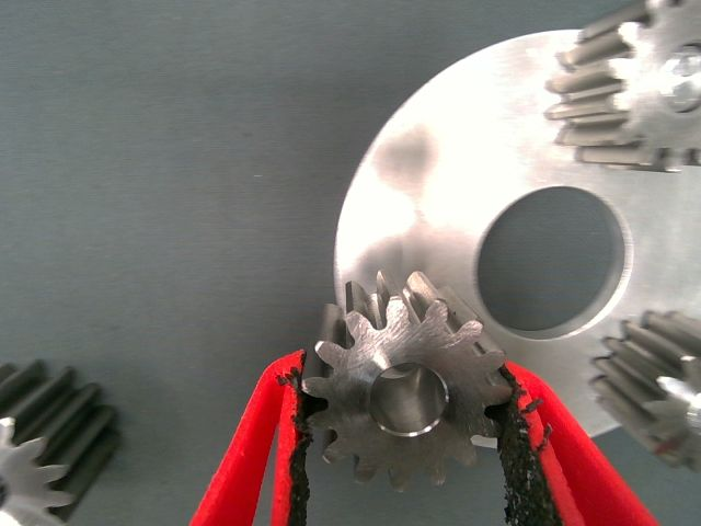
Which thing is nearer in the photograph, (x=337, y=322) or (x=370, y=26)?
(x=337, y=322)

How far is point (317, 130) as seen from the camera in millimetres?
131

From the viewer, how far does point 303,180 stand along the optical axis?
0.440ft

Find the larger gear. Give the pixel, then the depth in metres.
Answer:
(408, 386), 0.094 metres

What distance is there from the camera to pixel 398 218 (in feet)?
0.435

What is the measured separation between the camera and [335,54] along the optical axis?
0.126 m

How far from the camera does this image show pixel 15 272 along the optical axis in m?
0.137

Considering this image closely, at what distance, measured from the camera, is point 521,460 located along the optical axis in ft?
0.248

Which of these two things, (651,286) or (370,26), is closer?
(370,26)

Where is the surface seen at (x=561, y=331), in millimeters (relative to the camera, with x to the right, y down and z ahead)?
(72, 22, 151)

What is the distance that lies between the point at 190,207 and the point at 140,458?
3.80 inches

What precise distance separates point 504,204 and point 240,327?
0.314 feet

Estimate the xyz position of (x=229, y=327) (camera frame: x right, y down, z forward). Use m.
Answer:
(-0.044, 0.020, 0.146)

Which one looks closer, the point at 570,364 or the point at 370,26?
the point at 370,26

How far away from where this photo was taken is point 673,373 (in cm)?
12.8

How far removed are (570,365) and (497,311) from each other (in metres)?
0.033

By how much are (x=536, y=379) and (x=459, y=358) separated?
16 mm

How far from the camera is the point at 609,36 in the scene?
0.342 ft
